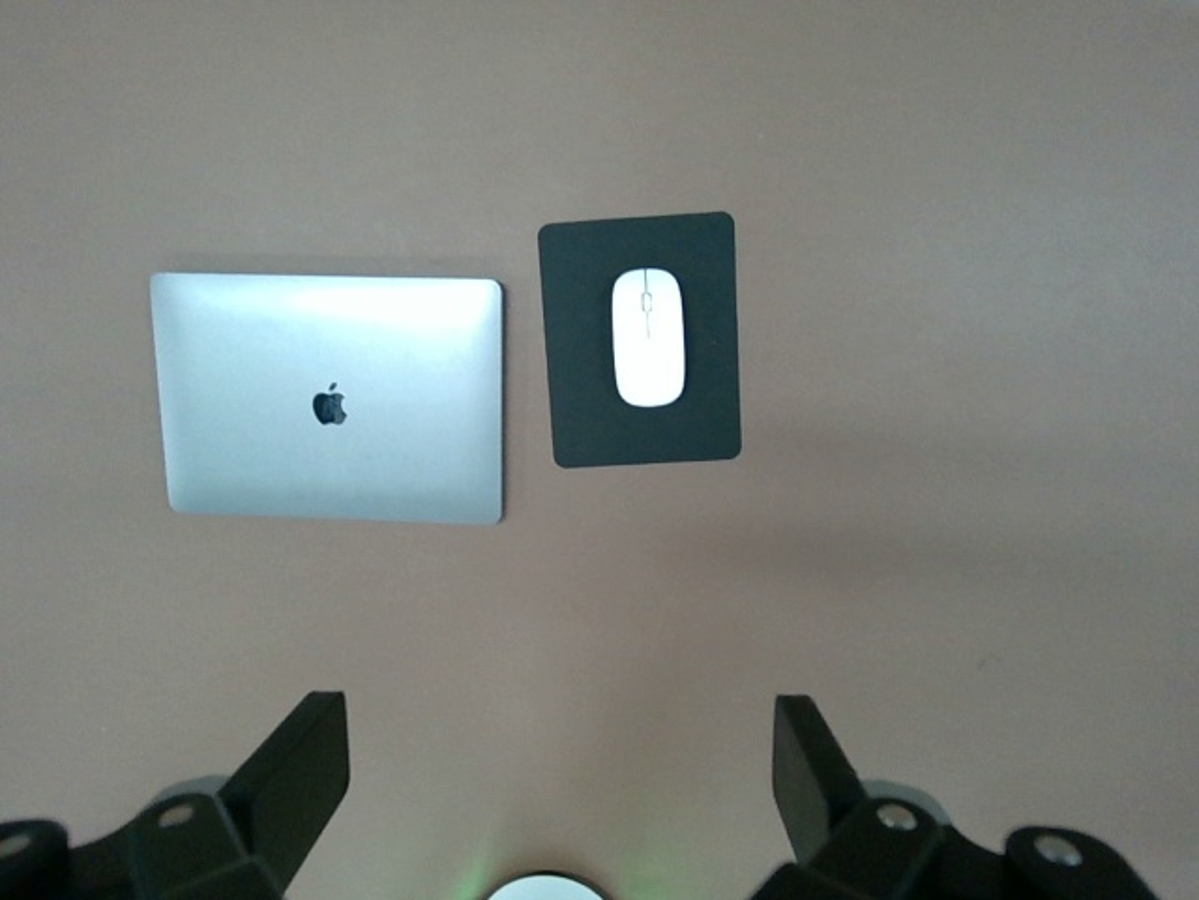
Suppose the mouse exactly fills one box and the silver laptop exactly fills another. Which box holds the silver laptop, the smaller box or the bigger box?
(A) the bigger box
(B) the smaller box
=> A
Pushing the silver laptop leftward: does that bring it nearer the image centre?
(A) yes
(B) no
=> B
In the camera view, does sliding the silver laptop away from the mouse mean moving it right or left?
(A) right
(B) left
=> B
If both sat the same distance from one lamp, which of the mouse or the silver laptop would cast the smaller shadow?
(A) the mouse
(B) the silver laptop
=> A
